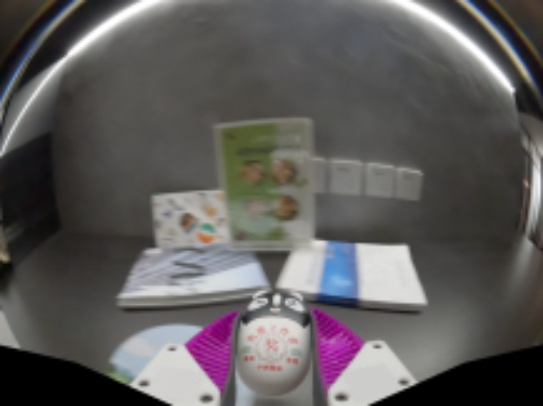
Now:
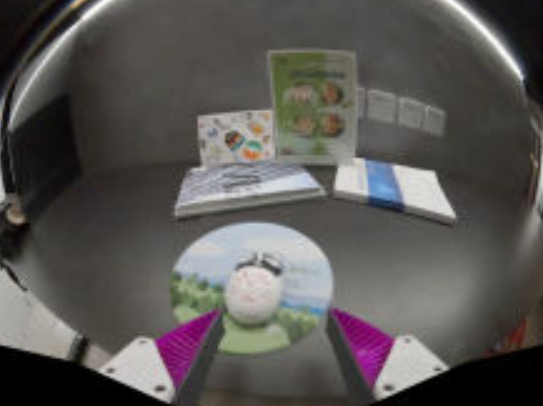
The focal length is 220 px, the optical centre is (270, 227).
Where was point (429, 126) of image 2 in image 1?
[402, 191]
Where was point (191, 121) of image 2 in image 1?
[150, 197]
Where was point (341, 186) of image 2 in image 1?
[286, 283]
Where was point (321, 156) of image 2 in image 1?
[275, 242]
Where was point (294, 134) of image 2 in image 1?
[245, 219]
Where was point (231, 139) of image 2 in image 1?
[185, 221]
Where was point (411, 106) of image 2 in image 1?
[381, 172]
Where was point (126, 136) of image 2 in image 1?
[95, 203]
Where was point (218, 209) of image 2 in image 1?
[158, 304]
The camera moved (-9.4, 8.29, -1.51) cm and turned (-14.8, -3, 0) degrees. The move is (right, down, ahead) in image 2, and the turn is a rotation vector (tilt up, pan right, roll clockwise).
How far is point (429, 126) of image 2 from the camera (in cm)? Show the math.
In image 1: (402, 191)
Lens distortion: too large to triangulate
Estimated depth ~ 50.1 cm
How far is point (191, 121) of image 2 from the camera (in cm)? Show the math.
In image 1: (150, 197)
Lens distortion: too large to triangulate
Estimated depth ~ 59.0 cm
